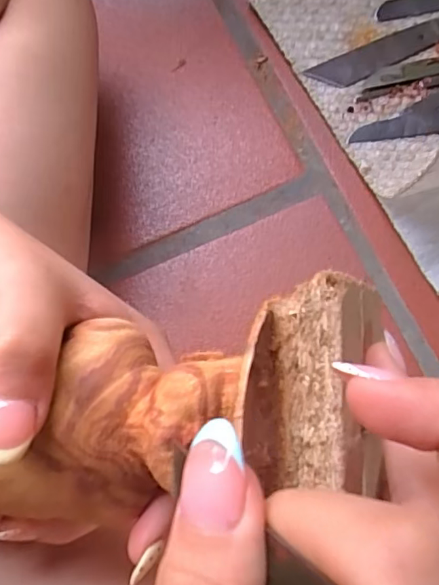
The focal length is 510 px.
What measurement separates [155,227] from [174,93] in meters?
0.124

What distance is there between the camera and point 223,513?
0.083 metres

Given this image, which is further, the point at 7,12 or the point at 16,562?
the point at 7,12

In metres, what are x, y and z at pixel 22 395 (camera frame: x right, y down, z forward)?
(-0.051, 0.027, 0.132)

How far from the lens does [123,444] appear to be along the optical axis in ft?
0.478

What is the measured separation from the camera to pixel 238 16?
47.7 centimetres

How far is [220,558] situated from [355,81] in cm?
44.7

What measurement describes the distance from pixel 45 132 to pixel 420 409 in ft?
0.950

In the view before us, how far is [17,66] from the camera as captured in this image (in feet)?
1.045

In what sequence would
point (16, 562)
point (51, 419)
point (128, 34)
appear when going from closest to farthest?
point (51, 419)
point (16, 562)
point (128, 34)

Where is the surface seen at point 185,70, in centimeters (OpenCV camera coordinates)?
(-2.8, -18.9, 46.4)

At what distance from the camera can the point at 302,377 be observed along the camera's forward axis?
123 mm

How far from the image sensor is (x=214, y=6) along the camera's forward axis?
488 mm

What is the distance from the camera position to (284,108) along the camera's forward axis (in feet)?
1.476

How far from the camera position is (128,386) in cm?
15.0

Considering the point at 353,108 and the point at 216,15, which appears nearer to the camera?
the point at 353,108

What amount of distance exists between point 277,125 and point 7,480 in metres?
0.376

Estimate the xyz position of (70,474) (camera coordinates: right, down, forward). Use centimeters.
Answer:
(-4.2, 5.2, 14.2)

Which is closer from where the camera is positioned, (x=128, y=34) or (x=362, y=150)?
(x=362, y=150)

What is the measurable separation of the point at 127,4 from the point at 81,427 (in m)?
0.460

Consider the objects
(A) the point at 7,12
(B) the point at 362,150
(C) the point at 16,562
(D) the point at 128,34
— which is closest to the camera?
(C) the point at 16,562

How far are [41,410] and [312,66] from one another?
0.411 metres

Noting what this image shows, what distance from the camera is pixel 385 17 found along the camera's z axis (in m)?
0.470
